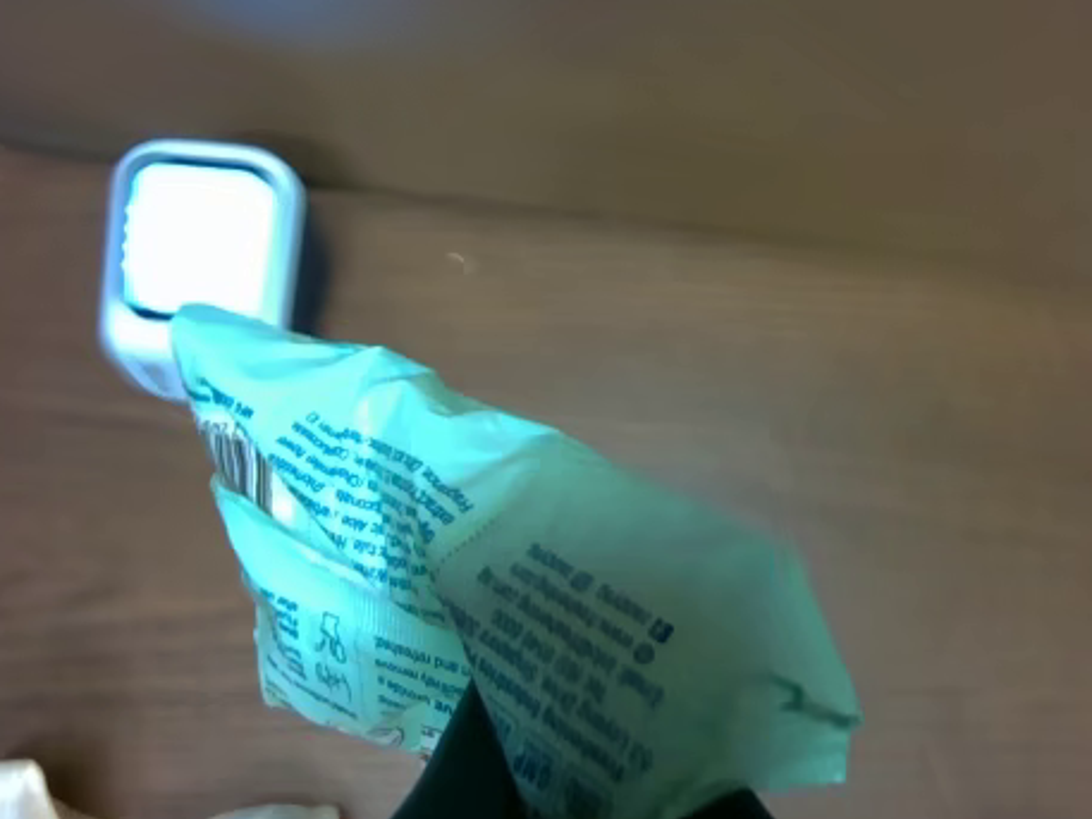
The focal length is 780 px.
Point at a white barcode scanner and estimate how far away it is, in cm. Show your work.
Location: (204, 206)
Edge pixels: (105, 262), (298, 281)
Span in the image = √((298 − 105)² + (281 − 262)²) = 194 px
Actual span ≈ 9.8 cm
Depth = focal length × actual span ÷ span in the image = 780 × 9.8 ÷ 194 = 39.4 cm
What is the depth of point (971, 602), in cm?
42.6
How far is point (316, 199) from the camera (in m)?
0.49
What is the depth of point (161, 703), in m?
0.39
